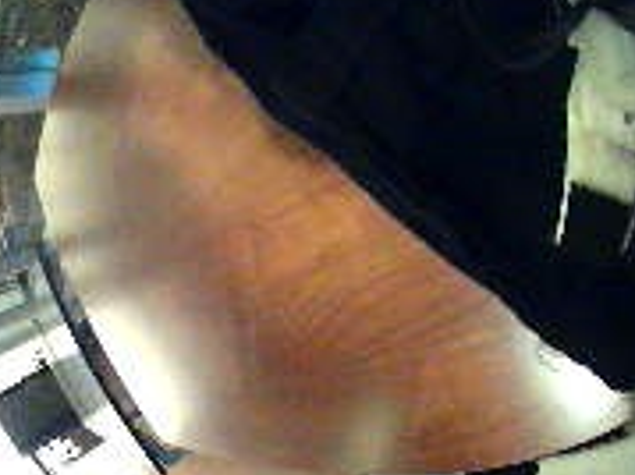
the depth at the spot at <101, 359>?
The spot at <101, 359> sits about 125.3 centimetres away.

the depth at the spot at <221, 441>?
The spot at <221, 441> sits about 24.4 centimetres away.

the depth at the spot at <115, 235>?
The spot at <115, 235> sits about 23.7 centimetres away.

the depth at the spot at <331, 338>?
The spot at <331, 338> sits about 15.8 centimetres away.

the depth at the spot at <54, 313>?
The spot at <54, 313> sits about 52.4 centimetres away.

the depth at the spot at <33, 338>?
The spot at <33, 338> sits about 203.9 centimetres away.

